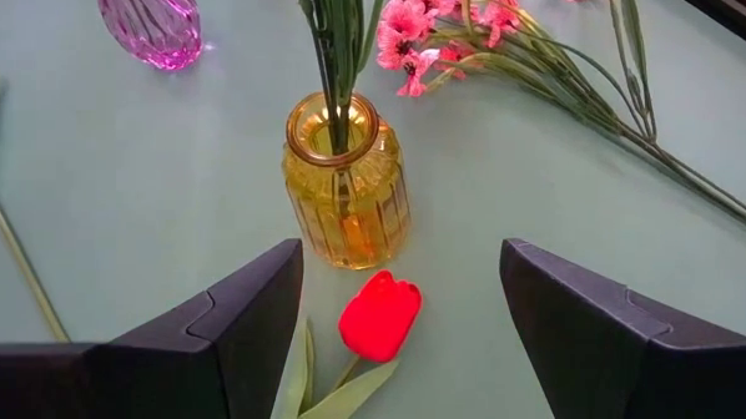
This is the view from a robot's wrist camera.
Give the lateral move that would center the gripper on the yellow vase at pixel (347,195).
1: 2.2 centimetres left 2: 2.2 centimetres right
1

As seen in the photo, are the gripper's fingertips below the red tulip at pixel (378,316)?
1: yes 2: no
2

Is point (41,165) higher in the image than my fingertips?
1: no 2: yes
2

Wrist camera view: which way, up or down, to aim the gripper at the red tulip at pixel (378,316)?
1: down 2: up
1

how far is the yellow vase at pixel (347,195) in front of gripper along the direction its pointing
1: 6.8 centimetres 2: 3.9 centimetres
1

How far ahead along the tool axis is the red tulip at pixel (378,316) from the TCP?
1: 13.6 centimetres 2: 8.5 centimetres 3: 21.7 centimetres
2

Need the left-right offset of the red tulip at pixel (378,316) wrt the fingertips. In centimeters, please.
0.8 centimetres left

